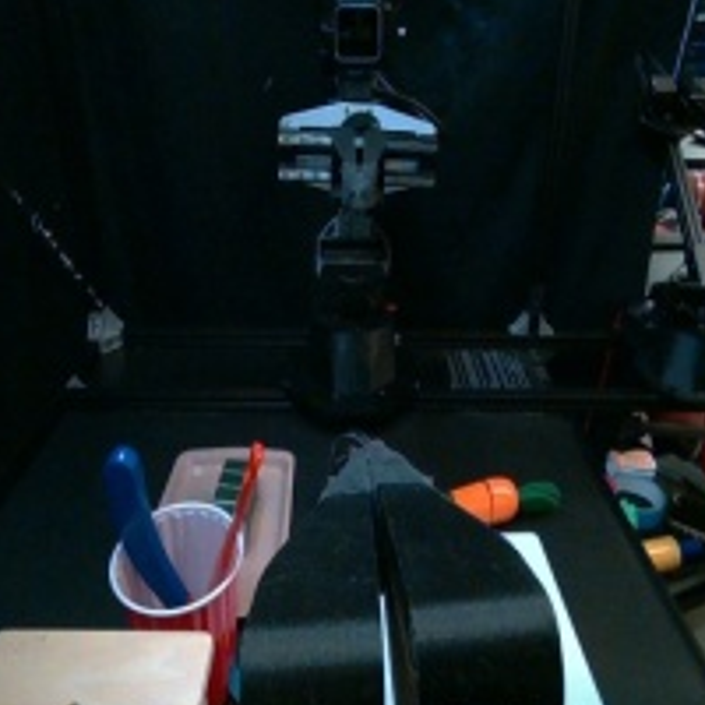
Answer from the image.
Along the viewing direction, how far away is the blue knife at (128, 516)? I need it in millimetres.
approximately 361 millimetres
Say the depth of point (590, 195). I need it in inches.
approximately 31.1 inches
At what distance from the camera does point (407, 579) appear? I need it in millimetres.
approximately 87 millimetres
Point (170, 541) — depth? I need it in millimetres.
approximately 413 millimetres
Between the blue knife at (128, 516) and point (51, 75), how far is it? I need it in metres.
approximately 0.557 metres
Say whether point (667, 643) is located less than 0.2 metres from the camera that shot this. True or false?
false
